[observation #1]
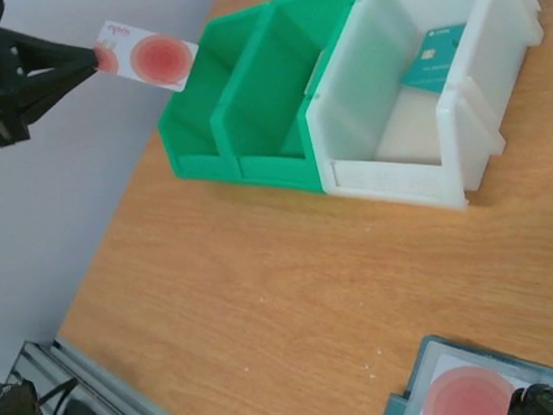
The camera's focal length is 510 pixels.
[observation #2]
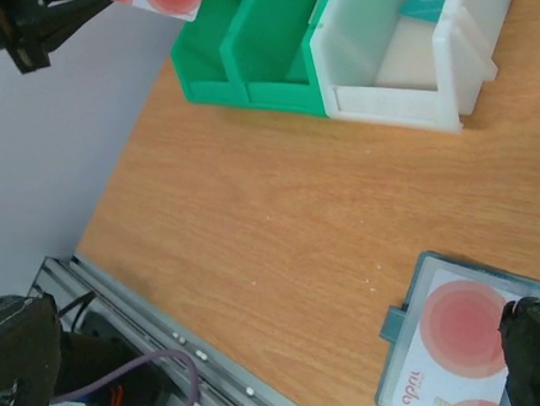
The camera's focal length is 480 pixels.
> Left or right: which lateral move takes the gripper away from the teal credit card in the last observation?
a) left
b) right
a
